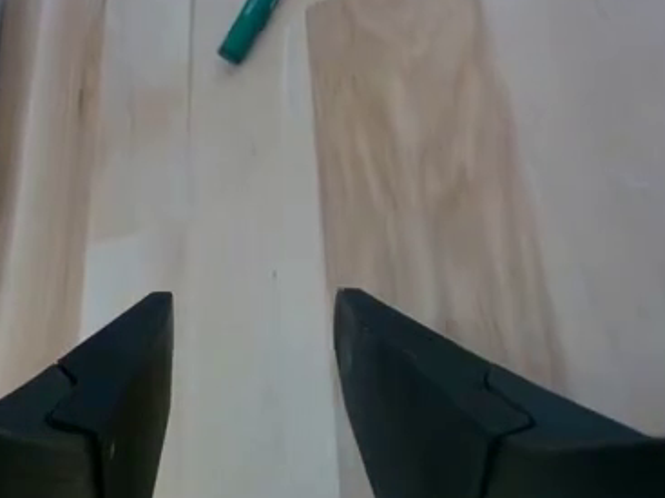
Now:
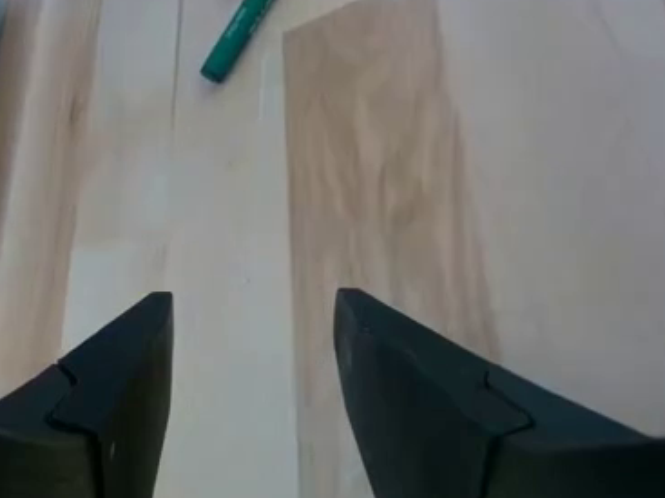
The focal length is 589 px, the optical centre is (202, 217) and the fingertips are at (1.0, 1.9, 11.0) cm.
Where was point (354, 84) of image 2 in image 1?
[386, 61]
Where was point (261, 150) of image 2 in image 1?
[286, 134]
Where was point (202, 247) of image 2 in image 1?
[224, 239]
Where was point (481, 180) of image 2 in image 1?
[533, 164]
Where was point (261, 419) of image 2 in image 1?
[292, 422]
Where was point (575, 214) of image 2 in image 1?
[643, 204]
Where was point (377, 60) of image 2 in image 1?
[412, 35]
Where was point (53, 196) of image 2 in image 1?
[64, 188]
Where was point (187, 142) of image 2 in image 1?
[204, 127]
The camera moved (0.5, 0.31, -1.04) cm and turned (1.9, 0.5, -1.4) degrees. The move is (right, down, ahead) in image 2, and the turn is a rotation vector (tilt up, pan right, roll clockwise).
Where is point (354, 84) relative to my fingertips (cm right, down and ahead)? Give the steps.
Match in image 1: (386, 61)
Lens distortion: small
With the camera's turn undone = (386, 61) rotated by (-1.9, -0.5, 1.4) degrees = (382, 87)
Disparity in x = 382 - 354 = 28 px
Pixels from centre = 382 - 202 = 180 px
Depth = (focal length × move right - pixels from centre × move ahead) / disparity = (589 × 0.5 - 180 × (-1.04)) / 28 = (294.5 - (-187.2)) / 28 = 481.7 / 28 = 17.2 cm
Right of the camera = (x - centre x) × depth / focal length = (354 - 202) × 17.2 / 589 = 4.4 cm
Down from the camera = (y - centre y) × depth / focal length = (84 - 217) × 17.2 / 589 = -3.9 cm
Offset = (right, down, depth) - fingertips = (4.4, -3.9, 17.2) - (1.0, 1.9, 11.0) = (3.4, -5.8, 6.2) cm
Between the fingers? no
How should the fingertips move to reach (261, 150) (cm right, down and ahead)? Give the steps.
Match in image 1: (286, 134)
Lens distortion: small
With the camera's turn undone = (286, 134) rotated by (-1.9, -0.5, 1.4) degrees = (282, 156)
Disparity in x = 282 - 261 = 21 px
Pixels from centre = 282 - 202 = 80 px
Depth = (focal length × move right - pixels from centre × move ahead) / disparity = (589 × 0.5 - 80 × (-1.04)) / 21 = (294.5 - (-83.2)) / 21 = 377.7 / 21 = 18.0 cm
Right of the camera = (x - centre x) × depth / focal length = (261 - 202) × 18.0 / 589 = 1.8 cm
Down from the camera = (y - centre y) × depth / focal length = (150 - 217) × 18.0 / 589 = -2.0 cm
Offset = (right, down, depth) - fingertips = (1.8, -2.0, 18.0) - (1.0, 1.9, 11.0) = (0.8, -3.9, 7.0) cm
Between the fingers? no
